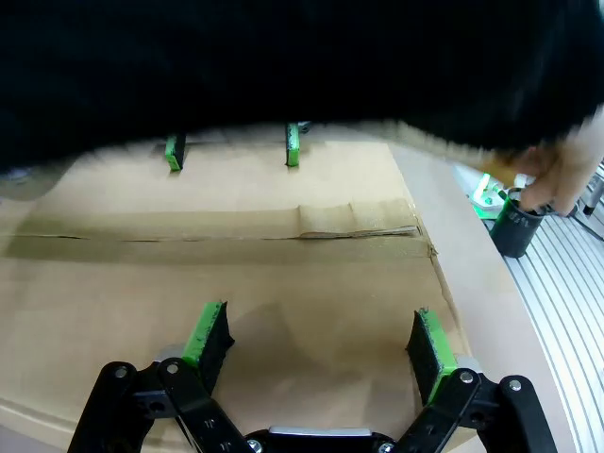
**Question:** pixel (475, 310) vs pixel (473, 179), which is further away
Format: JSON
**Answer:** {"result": "pixel (473, 179)"}

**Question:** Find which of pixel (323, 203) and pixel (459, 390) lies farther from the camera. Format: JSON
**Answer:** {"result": "pixel (323, 203)"}

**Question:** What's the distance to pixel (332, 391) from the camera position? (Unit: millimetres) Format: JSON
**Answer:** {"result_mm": 128}

